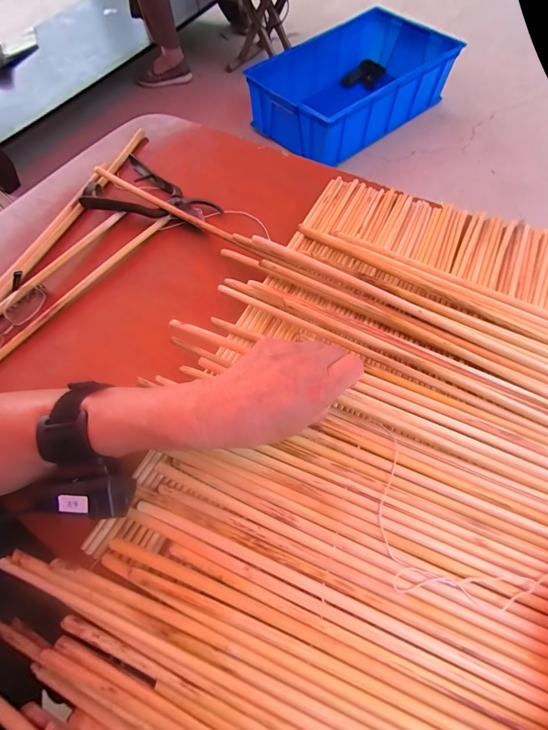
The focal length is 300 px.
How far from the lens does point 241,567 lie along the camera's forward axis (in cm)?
23.8

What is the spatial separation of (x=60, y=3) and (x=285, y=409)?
97.98 inches

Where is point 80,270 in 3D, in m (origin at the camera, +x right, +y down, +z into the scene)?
(-0.254, -0.124, 0.397)

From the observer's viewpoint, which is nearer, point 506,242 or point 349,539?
point 349,539

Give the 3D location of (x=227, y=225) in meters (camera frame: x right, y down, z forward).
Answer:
(-0.068, -0.203, 0.440)

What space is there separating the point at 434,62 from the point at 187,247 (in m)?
1.272

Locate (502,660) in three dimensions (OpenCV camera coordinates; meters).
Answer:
(0.159, 0.206, 0.211)

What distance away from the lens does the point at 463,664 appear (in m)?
0.211

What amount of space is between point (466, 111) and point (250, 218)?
4.347 feet

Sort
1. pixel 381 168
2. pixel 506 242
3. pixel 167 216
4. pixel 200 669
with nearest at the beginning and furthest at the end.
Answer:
pixel 200 669 → pixel 506 242 → pixel 167 216 → pixel 381 168

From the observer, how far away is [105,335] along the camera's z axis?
36.4cm

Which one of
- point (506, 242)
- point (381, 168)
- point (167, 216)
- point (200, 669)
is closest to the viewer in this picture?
point (200, 669)

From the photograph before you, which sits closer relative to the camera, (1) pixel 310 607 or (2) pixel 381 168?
(1) pixel 310 607

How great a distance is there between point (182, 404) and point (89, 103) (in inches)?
62.50

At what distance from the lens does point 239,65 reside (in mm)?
1410

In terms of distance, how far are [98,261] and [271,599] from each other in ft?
1.402

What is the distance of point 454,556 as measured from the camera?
0.238 m

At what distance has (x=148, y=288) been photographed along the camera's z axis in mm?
396

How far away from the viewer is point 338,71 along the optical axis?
4.372 feet

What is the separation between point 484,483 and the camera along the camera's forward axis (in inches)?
10.40

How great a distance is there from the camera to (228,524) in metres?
0.251

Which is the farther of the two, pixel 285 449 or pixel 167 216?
pixel 167 216

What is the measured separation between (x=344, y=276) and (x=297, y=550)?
0.913 feet
